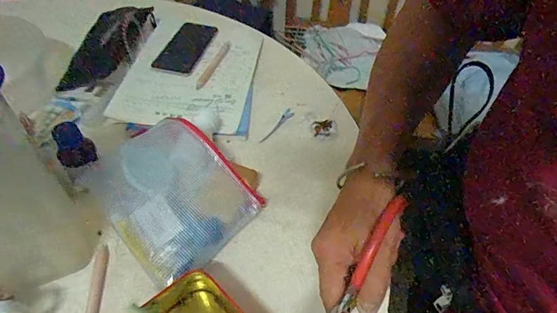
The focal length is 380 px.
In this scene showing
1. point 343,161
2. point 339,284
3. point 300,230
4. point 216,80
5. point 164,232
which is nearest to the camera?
point 339,284

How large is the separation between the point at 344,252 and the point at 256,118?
0.333 metres

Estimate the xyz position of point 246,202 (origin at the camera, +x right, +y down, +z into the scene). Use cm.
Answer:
(-4.0, 5.8, 47.0)

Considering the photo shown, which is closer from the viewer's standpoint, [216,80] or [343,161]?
[343,161]

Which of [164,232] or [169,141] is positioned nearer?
[164,232]

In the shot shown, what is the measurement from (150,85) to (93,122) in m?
0.110

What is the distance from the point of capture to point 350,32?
118.3 cm

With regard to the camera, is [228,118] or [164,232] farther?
[228,118]

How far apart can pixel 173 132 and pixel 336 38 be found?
2.702 feet

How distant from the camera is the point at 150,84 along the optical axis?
633mm

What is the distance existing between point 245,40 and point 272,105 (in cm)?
18.7

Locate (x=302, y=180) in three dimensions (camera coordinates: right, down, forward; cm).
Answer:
(3.4, 3.4, 53.4)

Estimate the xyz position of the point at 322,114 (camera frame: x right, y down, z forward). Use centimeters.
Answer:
(7.2, -6.9, 60.9)

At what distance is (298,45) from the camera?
4.093ft

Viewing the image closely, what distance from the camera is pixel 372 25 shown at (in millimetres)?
1153

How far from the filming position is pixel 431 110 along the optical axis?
0.397m

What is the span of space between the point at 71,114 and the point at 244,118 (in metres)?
0.267

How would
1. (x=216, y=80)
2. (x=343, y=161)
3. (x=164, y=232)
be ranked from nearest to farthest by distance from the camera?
(x=164, y=232)
(x=343, y=161)
(x=216, y=80)

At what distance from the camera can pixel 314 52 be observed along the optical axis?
1205 millimetres

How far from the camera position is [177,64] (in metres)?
0.678

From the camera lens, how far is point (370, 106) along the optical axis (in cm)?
41.0

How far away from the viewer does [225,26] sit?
789 mm

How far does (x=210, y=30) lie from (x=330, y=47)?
0.534 m
